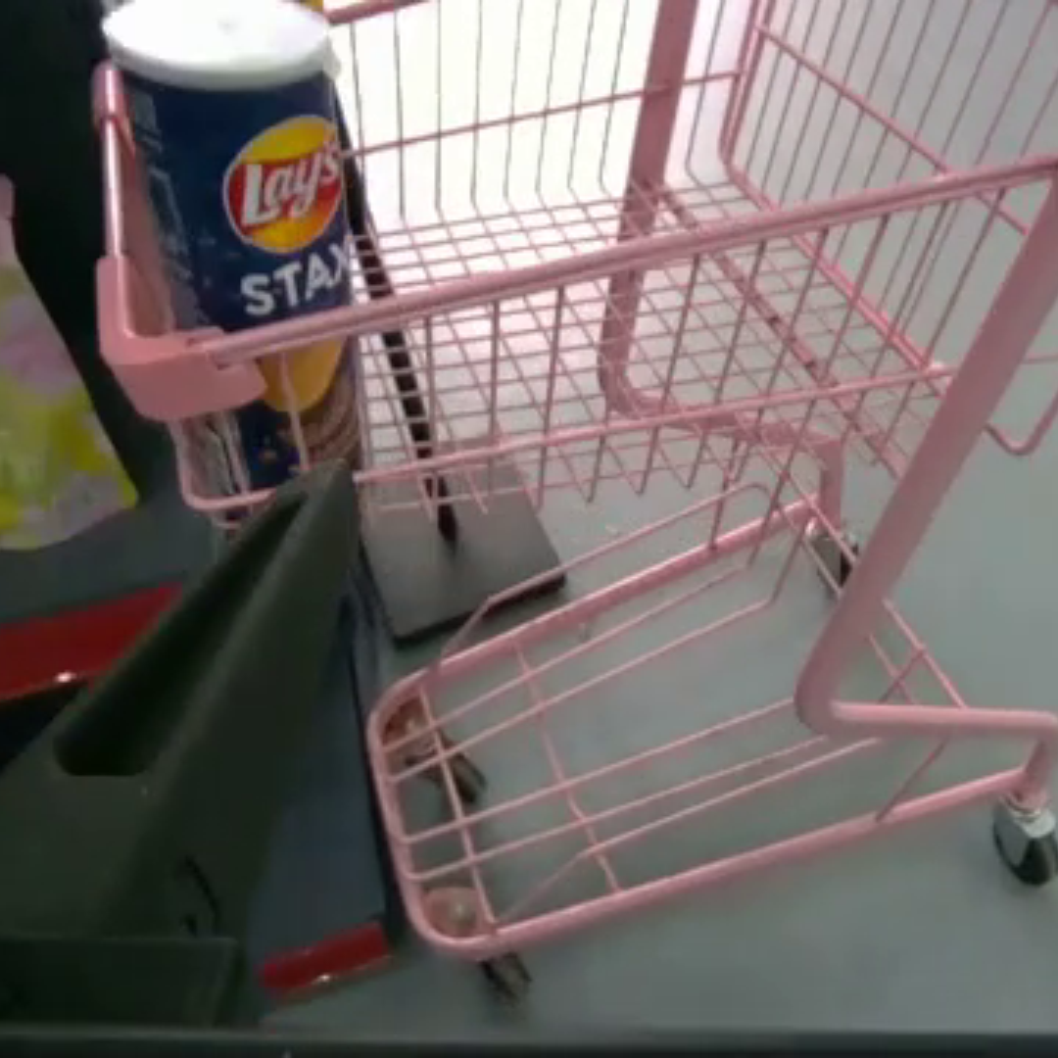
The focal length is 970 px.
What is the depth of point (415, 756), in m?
0.95
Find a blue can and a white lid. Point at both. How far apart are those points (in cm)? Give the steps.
Blue can: pixel (230, 101), depth ≈ 30.4 cm
White lid: pixel (218, 45), depth ≈ 30.3 cm
Offset across the image ≈ 1.8 cm
Depth offset = 30.4 − 30.3 = 0.1 cm
Straight-line distance = √(offset across the image² + depth offset²) = √(1.8² + 0.1²) = 1.8 cm
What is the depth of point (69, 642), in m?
0.55
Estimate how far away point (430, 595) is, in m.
1.15
